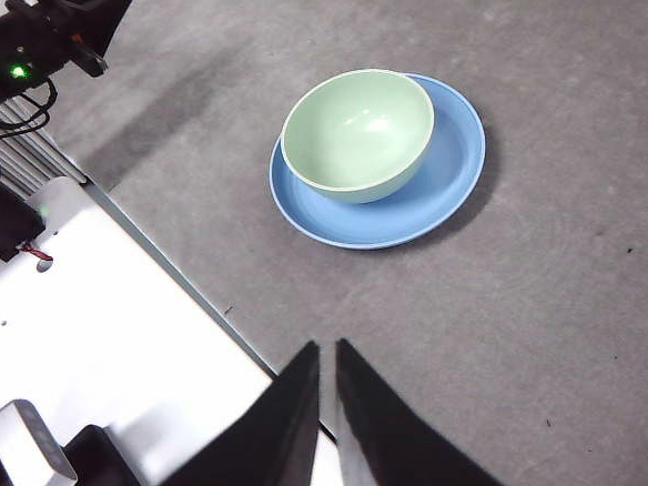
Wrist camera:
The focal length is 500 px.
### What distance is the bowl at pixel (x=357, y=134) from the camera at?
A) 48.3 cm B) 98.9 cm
A

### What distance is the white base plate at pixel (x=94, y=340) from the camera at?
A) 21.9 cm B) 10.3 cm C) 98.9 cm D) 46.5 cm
D

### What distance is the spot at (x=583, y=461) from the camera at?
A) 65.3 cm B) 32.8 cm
B

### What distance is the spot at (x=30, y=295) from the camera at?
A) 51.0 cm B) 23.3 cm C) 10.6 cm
A

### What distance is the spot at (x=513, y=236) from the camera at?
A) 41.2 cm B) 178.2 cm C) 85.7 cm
A

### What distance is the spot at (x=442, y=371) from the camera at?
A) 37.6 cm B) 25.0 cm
A

